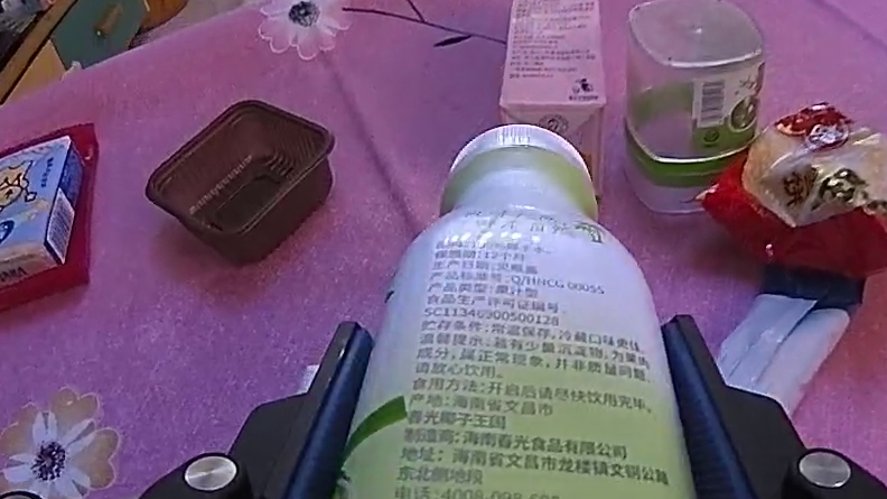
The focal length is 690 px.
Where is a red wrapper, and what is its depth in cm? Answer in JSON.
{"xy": [832, 208], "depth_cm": 20.4}
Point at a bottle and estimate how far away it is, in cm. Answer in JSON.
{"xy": [513, 421], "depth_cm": 8.6}
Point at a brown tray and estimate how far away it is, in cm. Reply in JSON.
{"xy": [241, 179], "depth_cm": 30.5}
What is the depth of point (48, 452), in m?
0.207
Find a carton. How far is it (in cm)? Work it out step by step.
Location: (554, 62)
Edge pixels: (503, 69), (605, 74)
Span in the image = sqrt((605 - 503)**2 + (74 - 69)**2) = 102 px
Real span ~ 3.9 cm
Depth = focal length * real span / span in the image = 690 * 3.9 / 102 = 26.4 cm
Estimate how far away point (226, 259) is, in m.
0.272
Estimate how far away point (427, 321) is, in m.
0.104
